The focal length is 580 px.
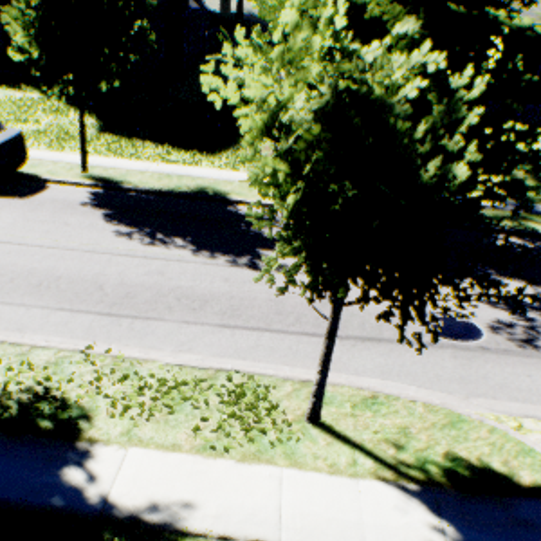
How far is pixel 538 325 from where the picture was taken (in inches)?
432

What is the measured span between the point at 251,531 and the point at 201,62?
48.3 meters

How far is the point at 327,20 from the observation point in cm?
425

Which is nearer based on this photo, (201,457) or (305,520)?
(305,520)

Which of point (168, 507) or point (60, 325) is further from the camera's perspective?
point (60, 325)

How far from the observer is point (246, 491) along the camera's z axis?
19.0ft

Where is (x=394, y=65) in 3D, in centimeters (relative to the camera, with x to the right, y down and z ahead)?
(83, -136, 444)

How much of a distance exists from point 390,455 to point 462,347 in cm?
366

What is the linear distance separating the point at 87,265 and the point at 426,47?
27.6 ft

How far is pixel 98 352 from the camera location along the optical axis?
8.07 meters

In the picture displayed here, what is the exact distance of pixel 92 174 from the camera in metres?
17.4

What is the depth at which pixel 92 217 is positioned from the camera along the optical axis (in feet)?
46.0

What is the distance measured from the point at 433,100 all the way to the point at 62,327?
6581mm

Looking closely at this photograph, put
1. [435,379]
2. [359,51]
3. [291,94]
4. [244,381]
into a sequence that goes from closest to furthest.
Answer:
[291,94], [359,51], [244,381], [435,379]

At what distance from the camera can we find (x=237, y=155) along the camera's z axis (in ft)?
71.5

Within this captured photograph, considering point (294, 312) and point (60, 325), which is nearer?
point (60, 325)

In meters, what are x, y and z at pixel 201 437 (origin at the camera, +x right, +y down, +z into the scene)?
(-0.82, 1.96, 6.47)

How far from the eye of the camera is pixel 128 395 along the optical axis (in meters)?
7.10

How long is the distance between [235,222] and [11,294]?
21.1 ft

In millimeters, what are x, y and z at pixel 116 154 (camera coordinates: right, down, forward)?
(-5298, -3752, 20294)

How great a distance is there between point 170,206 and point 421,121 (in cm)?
1147

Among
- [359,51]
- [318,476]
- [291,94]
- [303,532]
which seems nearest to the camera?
[291,94]

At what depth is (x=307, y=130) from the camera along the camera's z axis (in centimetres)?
505
